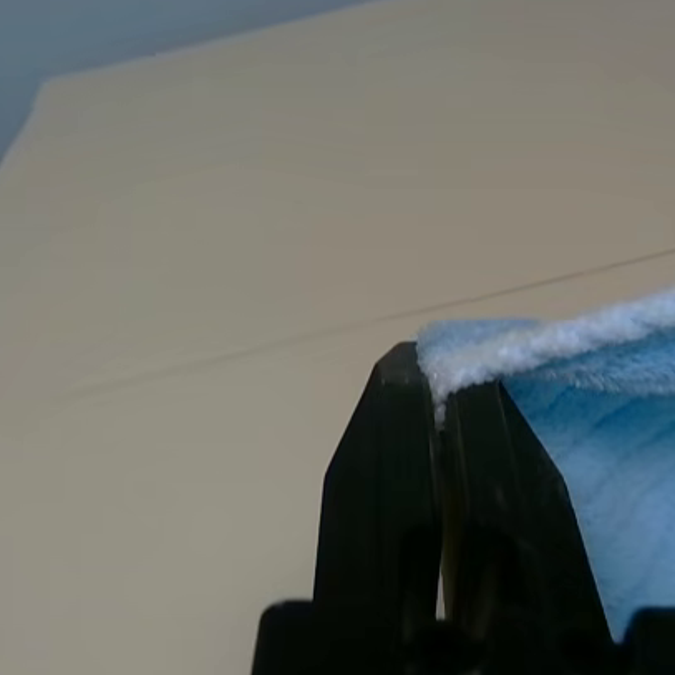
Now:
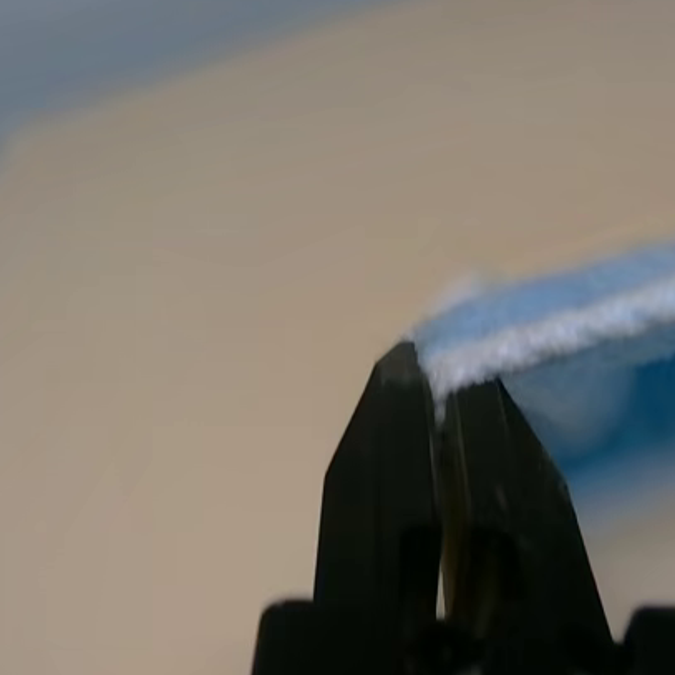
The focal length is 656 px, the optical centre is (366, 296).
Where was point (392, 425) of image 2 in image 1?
on the gripper
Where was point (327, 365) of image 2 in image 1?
hidden
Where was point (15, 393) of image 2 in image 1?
[79, 393]
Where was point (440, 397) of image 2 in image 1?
on the gripper
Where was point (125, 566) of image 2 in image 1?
[189, 586]
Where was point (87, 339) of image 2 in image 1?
[147, 344]
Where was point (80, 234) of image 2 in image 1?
[137, 227]
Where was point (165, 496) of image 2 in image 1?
[225, 522]
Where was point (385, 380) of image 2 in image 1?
on the gripper
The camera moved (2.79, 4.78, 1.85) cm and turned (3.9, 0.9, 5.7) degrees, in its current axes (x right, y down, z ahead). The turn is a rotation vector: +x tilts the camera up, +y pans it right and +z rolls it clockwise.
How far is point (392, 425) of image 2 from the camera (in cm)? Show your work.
In image 1: it moves with the camera, so can't triangulate
Depth by eye ≈ 9.1 cm
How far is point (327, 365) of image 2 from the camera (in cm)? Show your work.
In image 1: hidden, so can't triangulate
Depth by eye ≈ 31.9 cm
